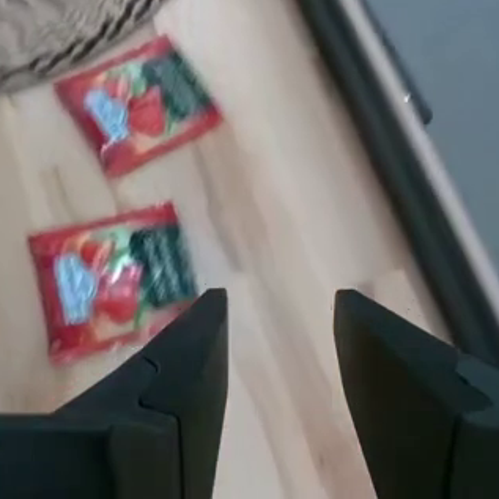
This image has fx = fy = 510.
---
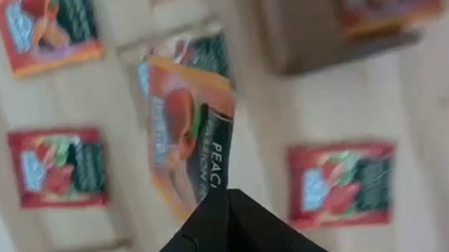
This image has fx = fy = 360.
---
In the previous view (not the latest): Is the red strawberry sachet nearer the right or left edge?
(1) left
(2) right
1
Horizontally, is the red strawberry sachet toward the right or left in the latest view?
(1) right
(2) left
1
